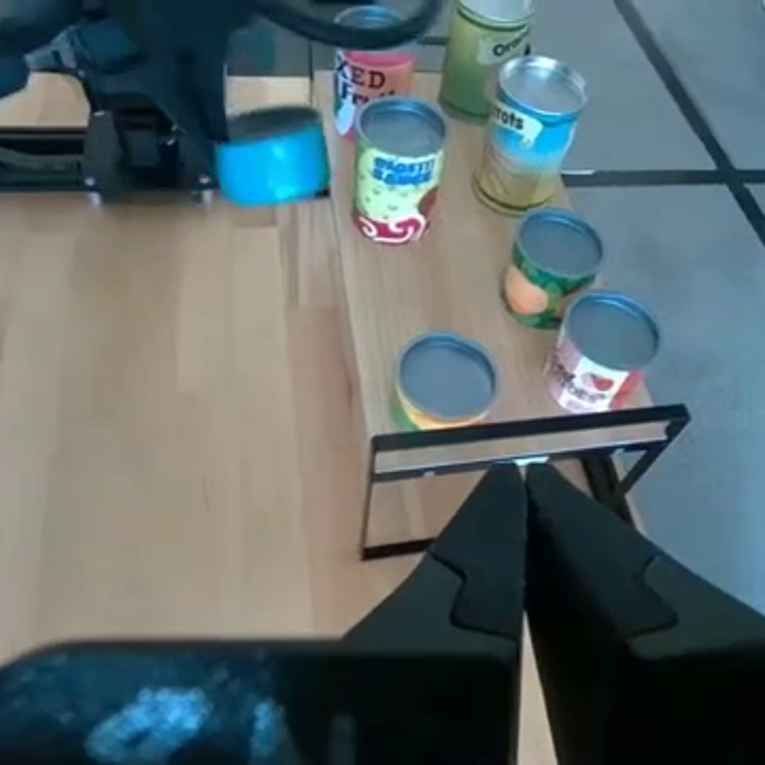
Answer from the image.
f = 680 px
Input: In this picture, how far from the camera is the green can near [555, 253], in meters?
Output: About 0.463 m.
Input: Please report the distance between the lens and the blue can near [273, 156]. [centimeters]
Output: It's roughly 35.6 cm from the lens.
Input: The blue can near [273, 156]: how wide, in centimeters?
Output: Close to 5.8 cm.
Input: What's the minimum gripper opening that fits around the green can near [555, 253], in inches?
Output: I'd put it at 2.2 in.
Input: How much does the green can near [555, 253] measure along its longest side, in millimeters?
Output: 84 mm end to end.
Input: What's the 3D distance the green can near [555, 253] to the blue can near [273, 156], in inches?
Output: Approximately 7.8 in.
